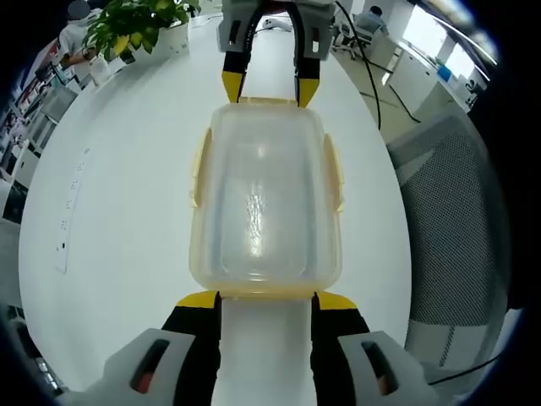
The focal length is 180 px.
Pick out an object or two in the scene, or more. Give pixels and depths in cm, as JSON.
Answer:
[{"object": "container", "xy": [265, 199], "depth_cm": 18.9}]

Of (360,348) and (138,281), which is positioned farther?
(138,281)

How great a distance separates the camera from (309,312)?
0.168m

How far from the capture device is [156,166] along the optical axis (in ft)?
0.706

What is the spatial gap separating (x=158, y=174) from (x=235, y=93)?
149 mm

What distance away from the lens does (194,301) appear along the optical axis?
8.6cm

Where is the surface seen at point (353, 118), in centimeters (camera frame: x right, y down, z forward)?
(15.5, -16.4, 26.7)

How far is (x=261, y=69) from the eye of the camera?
0.997 feet

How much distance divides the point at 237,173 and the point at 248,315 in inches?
6.10

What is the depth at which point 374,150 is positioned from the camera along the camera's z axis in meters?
0.246

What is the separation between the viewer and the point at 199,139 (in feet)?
0.760

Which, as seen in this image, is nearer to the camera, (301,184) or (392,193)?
(301,184)

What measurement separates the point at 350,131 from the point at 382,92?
257.8 centimetres

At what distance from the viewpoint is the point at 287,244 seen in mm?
175

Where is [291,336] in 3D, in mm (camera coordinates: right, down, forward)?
(25, 137, 158)

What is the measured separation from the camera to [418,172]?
22.0 centimetres

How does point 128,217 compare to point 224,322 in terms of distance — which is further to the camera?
point 128,217

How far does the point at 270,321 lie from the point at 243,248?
8.5 centimetres
